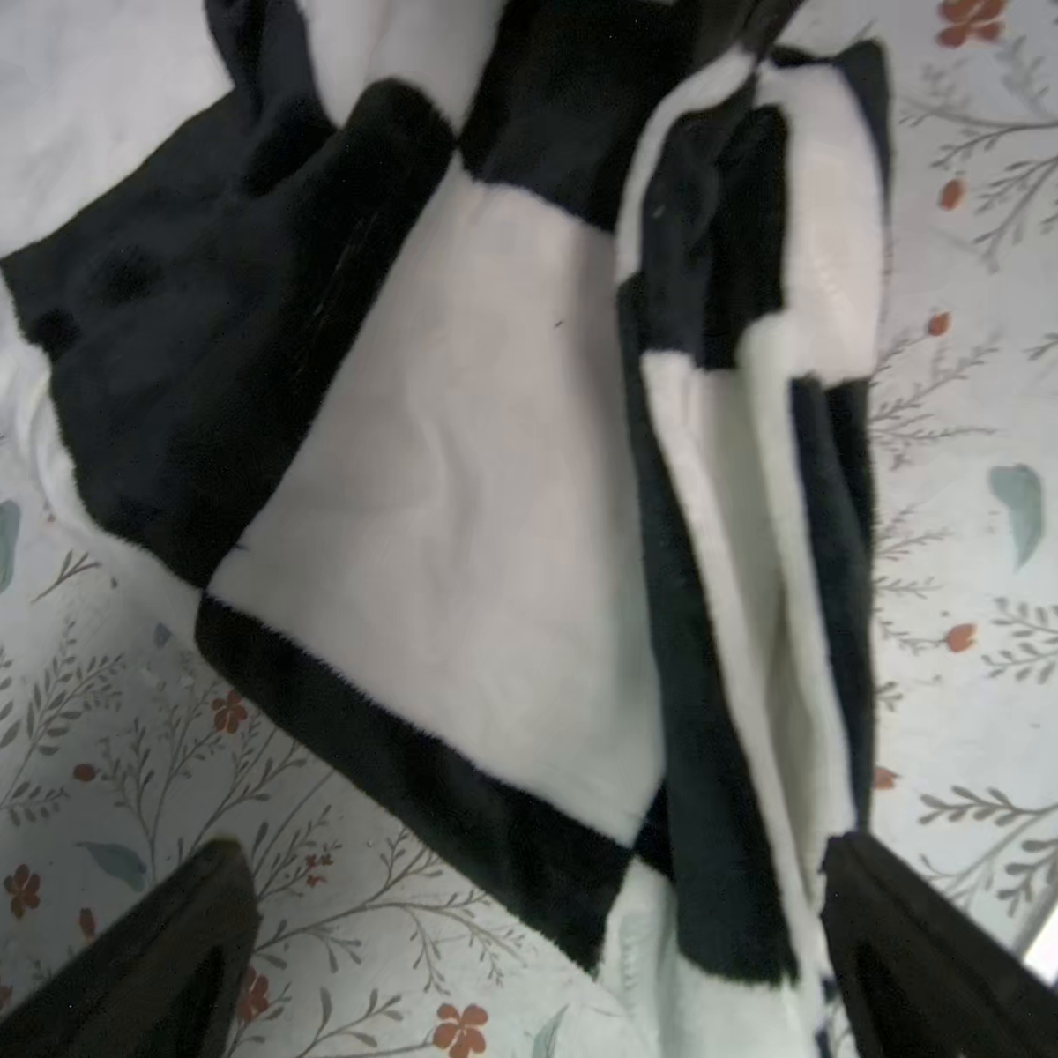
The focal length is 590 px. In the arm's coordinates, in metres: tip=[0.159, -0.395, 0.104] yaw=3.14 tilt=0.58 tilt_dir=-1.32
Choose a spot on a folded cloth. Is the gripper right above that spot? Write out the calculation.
Folded cloth: pixel (445, 514)
Going straight down, the gripper lands at: (578, 729)
Offset right in the picture ≈ -0.042 m
Offset up in the picture ≈ 0.063 m
Picture right, in the arm's axes = (cos(yaw), sin(yaw)) = (cos(3.14), sin(3.14)) = (-1.000, 0.002)
Picture up, in the arm's axes = (-sin(yaw), cos(yaw)) = (-0.002, -1.000)
Move = offset right × picture right + offset up × picture up = -0.042 × (-1.000, 0.002) + 0.063 × (-0.002, -1.000) = (0.042, -0.063) m
Target = tip + move = (0.159, -0.395) + (0.042, -0.063) = (0.201, -0.458) m
Distance to move = √(0.042² + (-0.063)²) = 0.076 m
Lined up (within 0.02 m)? 0.076 ≥ 0.02, so no
